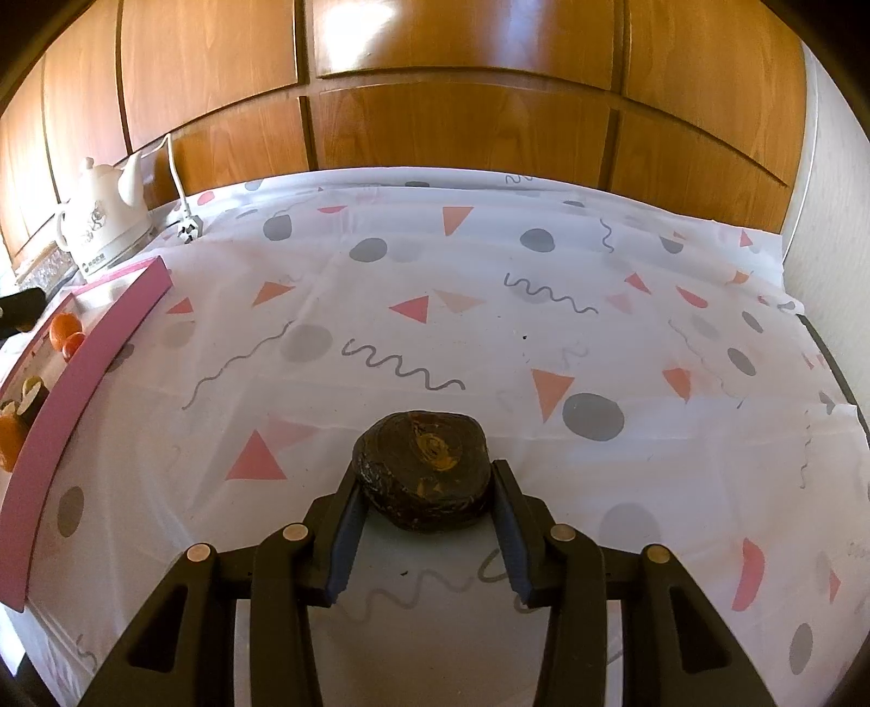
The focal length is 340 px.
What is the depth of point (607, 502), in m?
0.113
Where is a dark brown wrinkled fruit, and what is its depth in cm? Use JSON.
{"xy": [424, 476], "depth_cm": 10.1}
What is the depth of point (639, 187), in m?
0.322
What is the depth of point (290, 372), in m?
0.161
